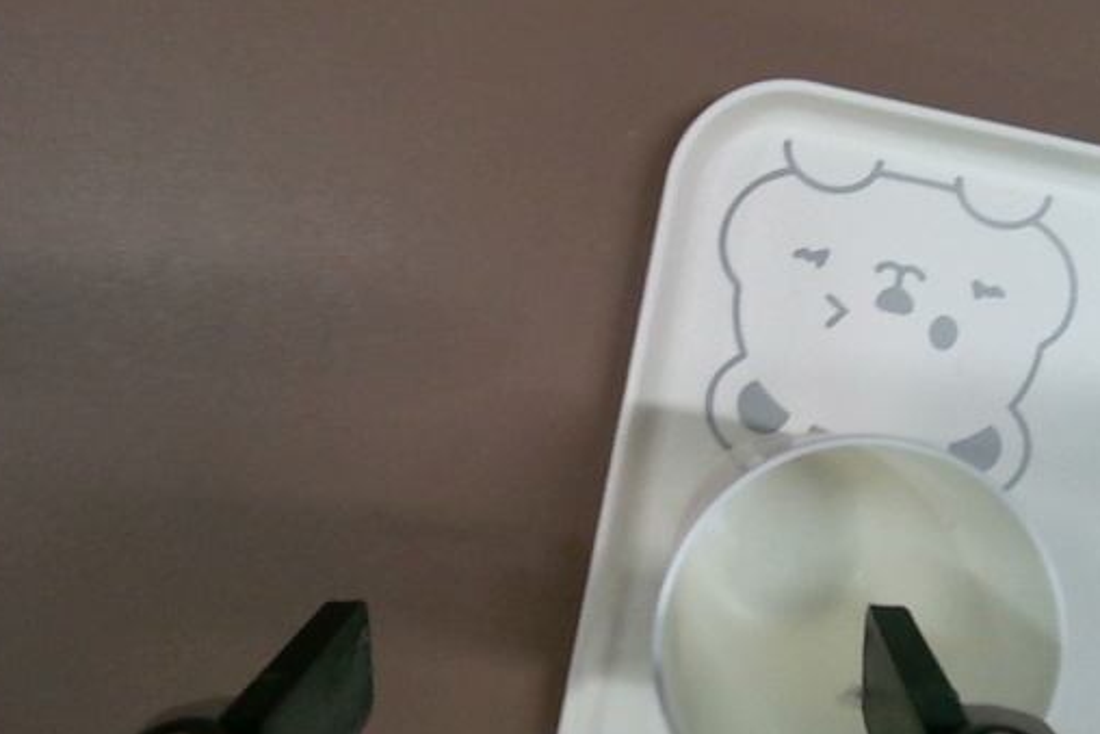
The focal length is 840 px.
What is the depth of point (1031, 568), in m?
0.20
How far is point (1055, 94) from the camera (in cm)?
24.3
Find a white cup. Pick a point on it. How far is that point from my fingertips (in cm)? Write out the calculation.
Where the fingertips would meet: at (616, 651), depth ~ 16.4 cm
White cup: at (843, 525), depth ~ 23.2 cm
Forward = object depth - fingertip depth = 23.2 - 16.4 = 6.8 cm
Right of the fingertips ~ 5.8 cm
Down from the fingertips ~ -1.0 cm
Total distance = sqrt(forward**2 + right**2 + down**2) = sqrt(6.8**2 + 5.8**2 + (-1.0)**2) = 9.0 cm
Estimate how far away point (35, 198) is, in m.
0.23
